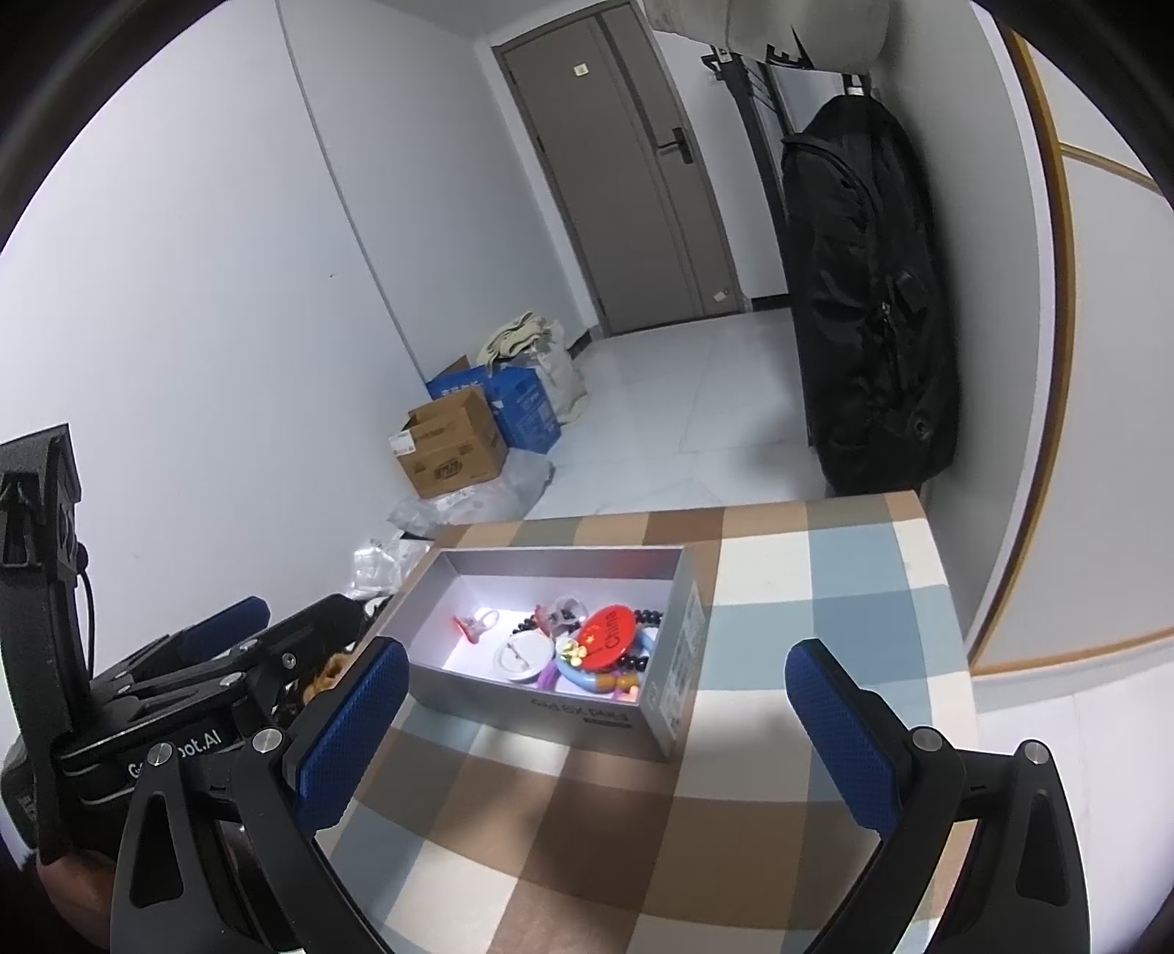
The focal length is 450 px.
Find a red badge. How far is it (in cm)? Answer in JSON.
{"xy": [609, 630], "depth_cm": 25.0}
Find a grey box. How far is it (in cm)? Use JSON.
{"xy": [507, 581], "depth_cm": 31.0}
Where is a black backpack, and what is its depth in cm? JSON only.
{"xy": [874, 329], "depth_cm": 33.6}
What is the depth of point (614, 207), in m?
2.041
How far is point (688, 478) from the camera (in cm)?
116.0
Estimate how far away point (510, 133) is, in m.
1.800
